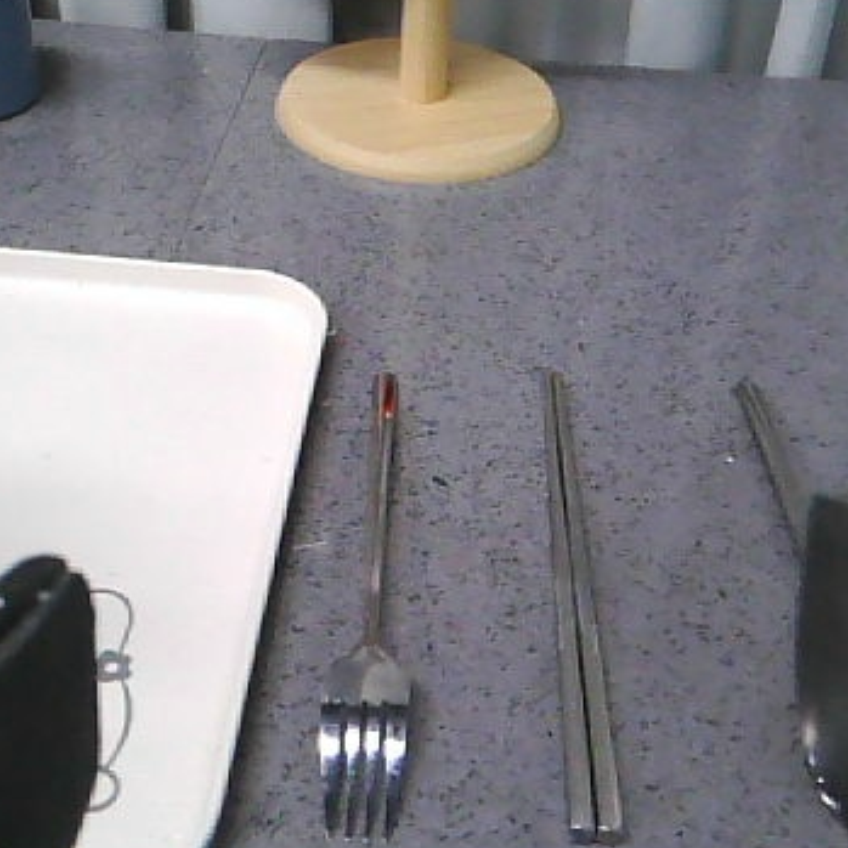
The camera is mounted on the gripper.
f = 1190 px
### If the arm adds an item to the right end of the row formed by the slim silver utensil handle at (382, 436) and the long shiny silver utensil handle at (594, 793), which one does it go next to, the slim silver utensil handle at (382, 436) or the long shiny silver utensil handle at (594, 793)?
the long shiny silver utensil handle

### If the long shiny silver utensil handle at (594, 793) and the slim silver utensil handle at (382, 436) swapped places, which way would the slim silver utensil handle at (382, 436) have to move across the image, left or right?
right

